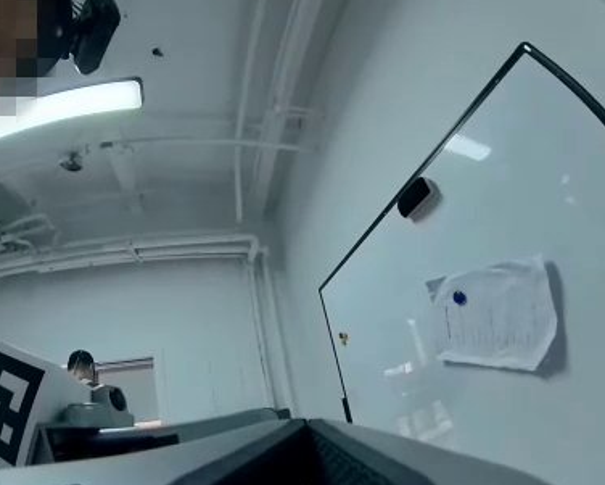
(1) Can you tell me which is farther away, the spot at pixel 169,252 or the spot located at 496,318?
Solution: spot at pixel 169,252
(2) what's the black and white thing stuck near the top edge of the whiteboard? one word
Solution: Eraser
(3) How much distance separates the camera from the spot at pixel 378,237? Answer in m. Round it.
Solution: 0.8
(4) distance from the spot at pixel 166,402 to the spot located at 496,318? Answer in m. Round it.
Solution: 2.4
(5) Guess how far the spot at pixel 478,171 is from the lens. Answer in m. Round it.
Solution: 0.4
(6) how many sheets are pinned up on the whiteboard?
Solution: There appears to be one sheet on the whiteboard.
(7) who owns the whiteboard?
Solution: I can't tell who owns the whiteboard from the photo.
